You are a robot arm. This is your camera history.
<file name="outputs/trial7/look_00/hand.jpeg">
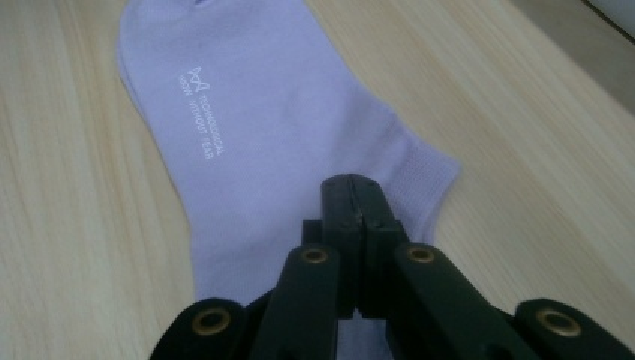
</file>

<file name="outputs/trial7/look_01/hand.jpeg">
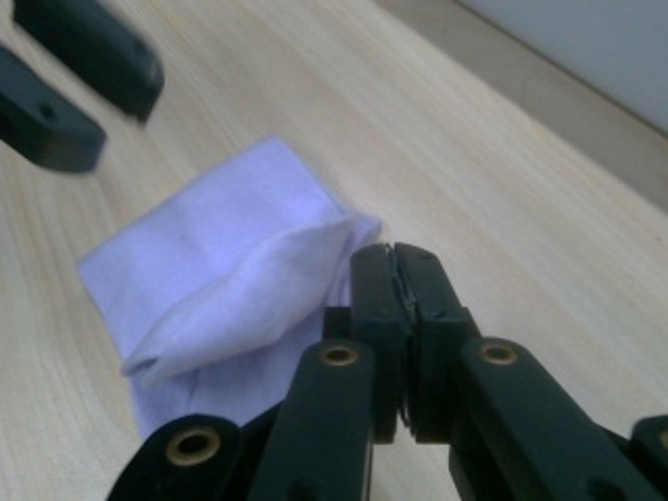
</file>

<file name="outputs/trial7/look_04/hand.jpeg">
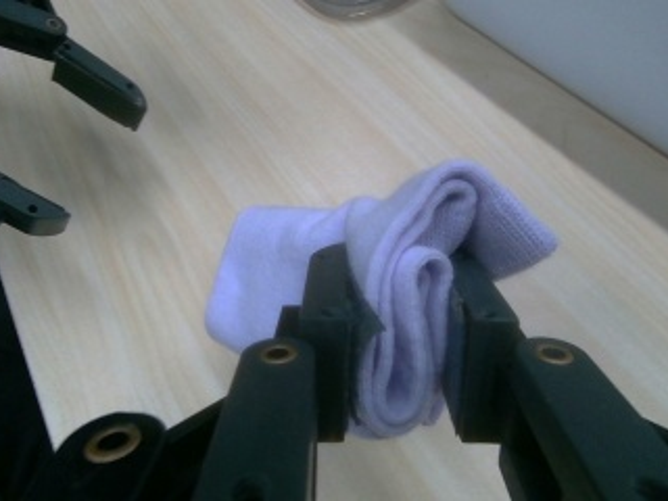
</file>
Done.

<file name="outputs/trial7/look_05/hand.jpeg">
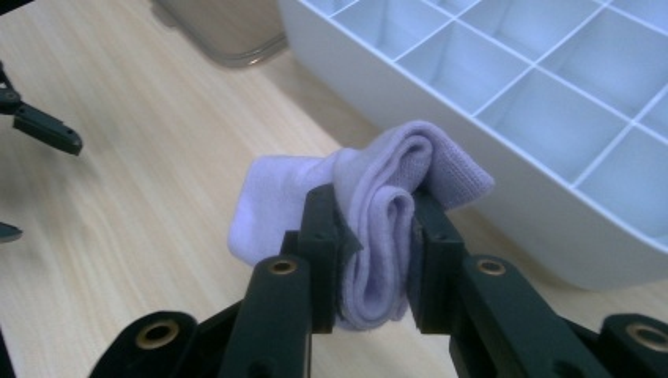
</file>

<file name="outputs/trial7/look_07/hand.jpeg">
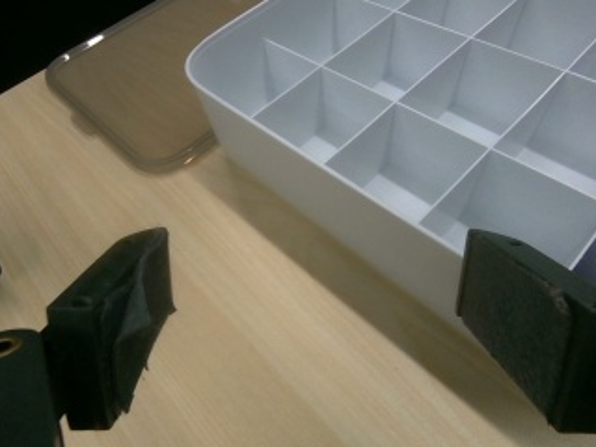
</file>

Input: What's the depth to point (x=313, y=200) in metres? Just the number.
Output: 0.234
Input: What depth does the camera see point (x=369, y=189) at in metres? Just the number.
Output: 0.281
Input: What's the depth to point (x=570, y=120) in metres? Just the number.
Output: 0.262
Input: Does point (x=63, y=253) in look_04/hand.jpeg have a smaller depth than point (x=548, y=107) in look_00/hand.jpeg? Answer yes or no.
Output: No.
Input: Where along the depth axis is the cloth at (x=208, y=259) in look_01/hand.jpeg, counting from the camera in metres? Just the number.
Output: 0.166
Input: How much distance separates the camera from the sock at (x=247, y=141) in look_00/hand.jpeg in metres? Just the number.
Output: 0.128
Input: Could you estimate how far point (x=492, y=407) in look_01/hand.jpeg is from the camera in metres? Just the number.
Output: 0.054
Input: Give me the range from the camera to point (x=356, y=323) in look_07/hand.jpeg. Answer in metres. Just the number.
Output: 0.232
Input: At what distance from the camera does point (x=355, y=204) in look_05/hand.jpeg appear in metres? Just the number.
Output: 0.083
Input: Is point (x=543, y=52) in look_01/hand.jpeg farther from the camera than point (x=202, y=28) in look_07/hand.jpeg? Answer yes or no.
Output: No.
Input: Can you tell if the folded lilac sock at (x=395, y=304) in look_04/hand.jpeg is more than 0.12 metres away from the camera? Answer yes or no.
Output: No.
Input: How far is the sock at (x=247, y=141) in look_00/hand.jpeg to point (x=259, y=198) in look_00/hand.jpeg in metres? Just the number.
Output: 0.026
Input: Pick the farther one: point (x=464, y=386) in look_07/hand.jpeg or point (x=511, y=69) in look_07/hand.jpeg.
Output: point (x=511, y=69) in look_07/hand.jpeg
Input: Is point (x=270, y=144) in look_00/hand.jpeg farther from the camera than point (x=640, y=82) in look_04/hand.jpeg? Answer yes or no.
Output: No.
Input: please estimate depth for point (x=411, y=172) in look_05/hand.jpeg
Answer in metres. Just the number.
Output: 0.091
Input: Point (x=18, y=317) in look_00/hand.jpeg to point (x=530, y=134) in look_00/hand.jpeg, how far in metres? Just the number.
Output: 0.193
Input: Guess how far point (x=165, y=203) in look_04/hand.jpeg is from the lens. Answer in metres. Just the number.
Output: 0.224
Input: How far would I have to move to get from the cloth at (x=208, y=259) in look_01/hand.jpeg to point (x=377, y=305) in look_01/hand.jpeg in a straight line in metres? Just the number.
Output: 0.106
